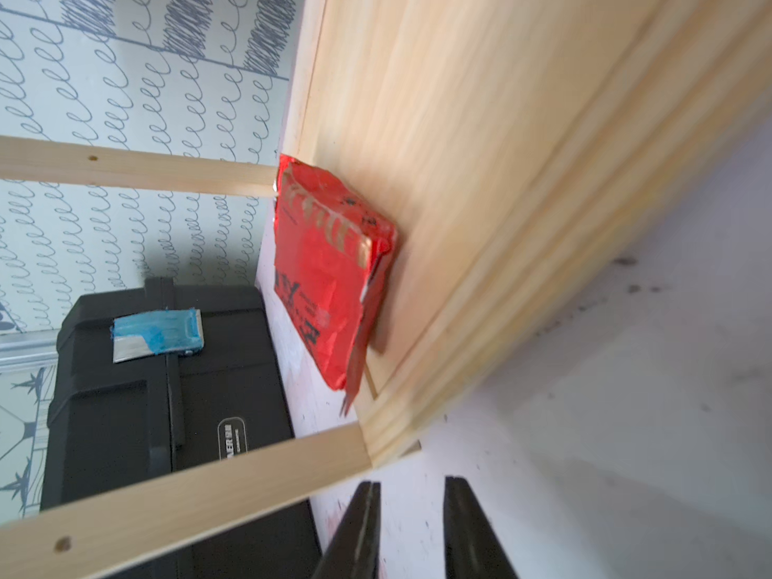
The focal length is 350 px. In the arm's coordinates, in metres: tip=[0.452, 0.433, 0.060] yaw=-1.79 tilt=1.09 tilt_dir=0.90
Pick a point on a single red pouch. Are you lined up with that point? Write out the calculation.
Single red pouch: pixel (329, 272)
Where the gripper would land if it went straight down: (505, 463)
Offset right in the picture ≈ -0.030 m
Offset up in the picture ≈ 0.057 m
Picture right, in the arm's axes = (cos(yaw), sin(yaw)) = (cos(-1.79), sin(-1.79)) = (-0.217, -0.976)
Picture up, in the arm's axes = (-sin(yaw), cos(yaw)) = (0.976, -0.217)
Move = offset right · picture right + offset up · picture up = -0.030 · (-0.217, -0.976) + 0.057 · (0.976, -0.217) = (0.062, 0.017) m
New position = tip + move = (0.452, 0.433) + (0.062, 0.017) = (0.514, 0.450) m
Length of the move = √(0.062² + 0.017²) = 0.064 m
Lined up (within 0.02 m)? 0.064 ≥ 0.02, so no
